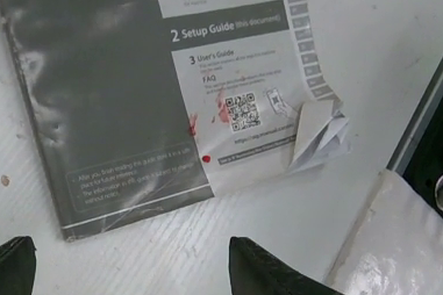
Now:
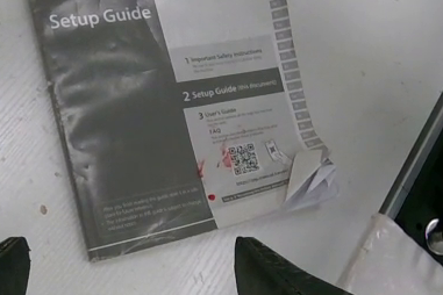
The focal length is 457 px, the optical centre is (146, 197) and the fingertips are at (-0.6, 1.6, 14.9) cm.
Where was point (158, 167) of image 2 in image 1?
[143, 125]
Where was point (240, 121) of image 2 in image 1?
[238, 66]
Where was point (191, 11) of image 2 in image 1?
out of view
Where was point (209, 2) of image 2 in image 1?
out of view
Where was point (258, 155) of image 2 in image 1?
[259, 106]
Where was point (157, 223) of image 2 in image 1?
[143, 192]
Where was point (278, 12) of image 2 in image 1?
out of view
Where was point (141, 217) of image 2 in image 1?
[124, 186]
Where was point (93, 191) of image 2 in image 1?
[65, 156]
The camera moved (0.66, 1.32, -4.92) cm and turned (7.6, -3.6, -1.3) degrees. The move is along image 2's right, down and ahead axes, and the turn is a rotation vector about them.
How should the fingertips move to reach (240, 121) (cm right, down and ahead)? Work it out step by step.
In image 1: (238, 66)
Lens distortion: small
With the camera's turn undone = (238, 66) rotated by (-7.6, 3.6, 1.3) degrees = (268, 131)
Parallax in x = 268 - 240 = 28 px
Pixels from centre = 268 - 146 = 122 px
Depth = (focal length * move right - pixels from centre * move ahead) / parallax = (457 * 0.66 - 122 * (-4.92)) / 28 = (301.62 - (-600.24)) / 28 = 901.86 / 28 = 32.2 cm
Right of the camera = (x - centre x) * depth / focal length = (240 - 146) * 32.2 / 457 = 6.6 cm
Down from the camera = (y - centre y) * depth / focal length = (121 - 197) * 32.2 / 457 = -5.4 cm
From the fingertips = (right, down, depth) - fingertips = (6.6, -5.4, 32.2) - (-0.6, 1.6, 14.9) = (7.2, -7.0, 17.3) cm
Between the fingers? no
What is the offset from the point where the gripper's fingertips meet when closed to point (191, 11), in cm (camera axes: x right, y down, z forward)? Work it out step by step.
In image 1: out of view, so can't triangulate
Depth by eye ≈ 33.1 cm
Right of the camera = (x - centre x) * depth / focal length = (191 - 146) * 33.1 / 457 = 3.3 cm
Down from the camera = (y - centre y) * depth / focal length = (11 - 197) * 33.1 / 457 = -13.5 cm
From the fingertips = (right, down, depth) - fingertips = (3.3, -13.5, 33.1) - (-0.6, 1.6, 14.9) = (3.9, -15.1, 18.2) cm
Between the fingers? no
